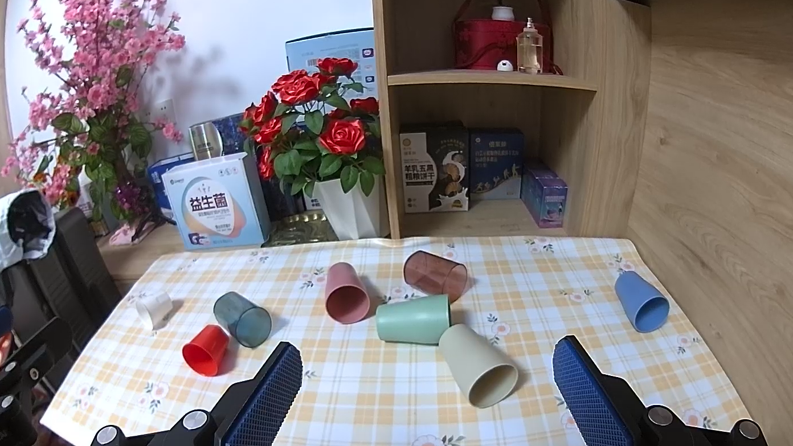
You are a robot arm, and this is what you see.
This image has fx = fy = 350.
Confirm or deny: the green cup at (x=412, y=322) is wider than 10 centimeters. No.
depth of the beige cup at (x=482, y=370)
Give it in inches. Around 15.2 inches.
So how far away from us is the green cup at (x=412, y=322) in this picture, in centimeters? Around 48.6 centimeters.
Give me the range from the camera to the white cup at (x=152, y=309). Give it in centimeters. Around 52.9 centimeters.
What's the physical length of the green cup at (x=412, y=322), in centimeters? Around 10.6 centimeters.
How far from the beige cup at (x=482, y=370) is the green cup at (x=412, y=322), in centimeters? Around 13.5 centimeters.
